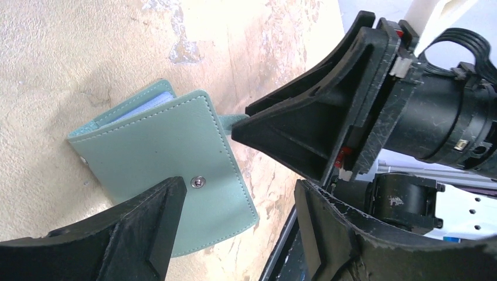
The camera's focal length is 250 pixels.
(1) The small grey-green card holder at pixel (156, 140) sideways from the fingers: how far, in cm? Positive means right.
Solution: -4.6
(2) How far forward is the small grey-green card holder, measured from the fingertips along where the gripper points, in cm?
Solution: 1.4
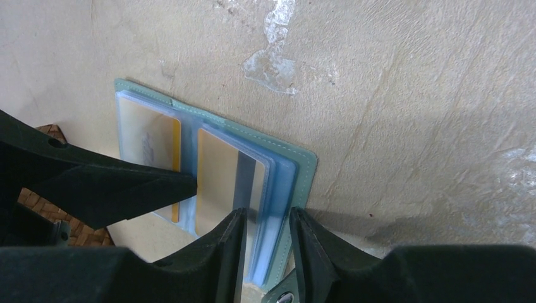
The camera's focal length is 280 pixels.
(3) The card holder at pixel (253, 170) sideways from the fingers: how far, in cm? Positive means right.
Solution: -0.8
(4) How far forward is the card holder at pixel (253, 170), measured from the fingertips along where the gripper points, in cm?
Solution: 2.5
